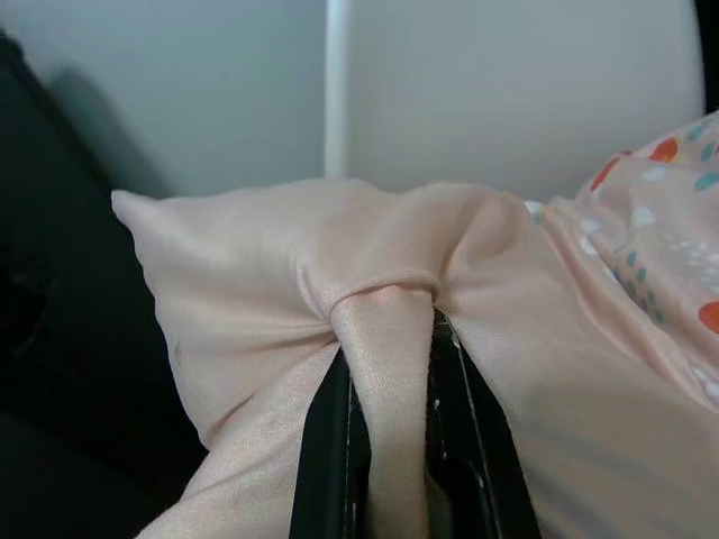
depth from camera for the spot at pixel [609, 298]
(Unit: cm) 17.9
I'd like the distance from the camera to the spot at pixel [233, 422]. (Unit: cm) 12.5
How far are the spot at pixel [434, 256] and the spot at pixel [358, 350] from each other in cm? 3.9
Pick the nearer of the spot at pixel [358, 350] and the spot at pixel [638, 166]. spot at pixel [358, 350]
Depth to the spot at pixel [324, 239], please. (Unit: cm) 10.9
Find the depth of the spot at pixel [367, 332]. (Unit: cm) 7.8
